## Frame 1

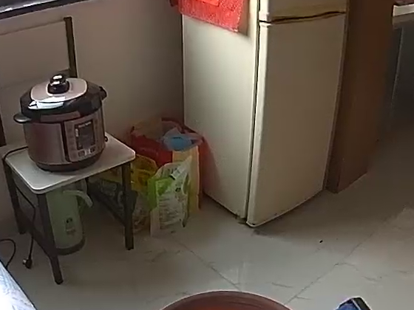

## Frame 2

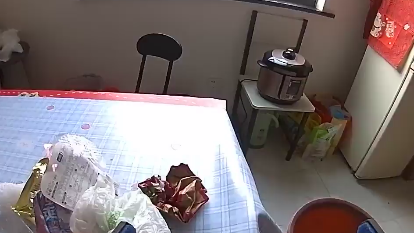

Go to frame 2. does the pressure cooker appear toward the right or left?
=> Right
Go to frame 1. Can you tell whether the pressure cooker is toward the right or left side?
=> Left
